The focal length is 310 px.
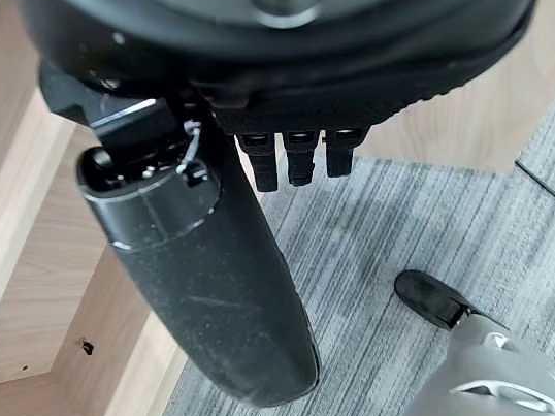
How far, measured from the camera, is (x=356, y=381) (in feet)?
1.894

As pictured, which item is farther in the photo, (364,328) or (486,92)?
(364,328)

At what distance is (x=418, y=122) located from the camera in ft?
1.320

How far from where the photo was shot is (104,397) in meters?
0.680

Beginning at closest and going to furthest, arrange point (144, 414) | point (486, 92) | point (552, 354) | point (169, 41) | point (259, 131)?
point (169, 41) < point (259, 131) < point (486, 92) < point (552, 354) < point (144, 414)

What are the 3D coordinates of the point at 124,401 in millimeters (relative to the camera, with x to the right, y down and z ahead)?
(-331, 416, 662)

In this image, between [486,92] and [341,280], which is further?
[341,280]

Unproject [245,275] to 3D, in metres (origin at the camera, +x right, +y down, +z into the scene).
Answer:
(-0.007, 0.015, 0.068)

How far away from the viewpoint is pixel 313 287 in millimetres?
636

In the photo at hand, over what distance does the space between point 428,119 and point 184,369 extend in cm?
69.4

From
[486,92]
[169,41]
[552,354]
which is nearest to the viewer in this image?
[169,41]

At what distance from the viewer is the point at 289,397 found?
86 millimetres

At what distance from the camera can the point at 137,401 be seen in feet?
2.140

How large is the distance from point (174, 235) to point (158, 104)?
2.4 centimetres

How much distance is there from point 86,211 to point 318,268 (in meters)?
0.521

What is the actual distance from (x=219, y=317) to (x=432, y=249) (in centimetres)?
58.0

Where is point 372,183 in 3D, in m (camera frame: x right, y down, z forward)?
(0.188, -0.049, 0.628)

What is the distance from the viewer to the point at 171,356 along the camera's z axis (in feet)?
2.106

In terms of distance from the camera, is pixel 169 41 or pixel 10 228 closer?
pixel 169 41

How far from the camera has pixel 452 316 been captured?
0.505 meters

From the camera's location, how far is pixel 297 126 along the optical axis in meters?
0.071

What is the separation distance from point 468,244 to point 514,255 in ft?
0.212

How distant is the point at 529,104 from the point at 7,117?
574 mm
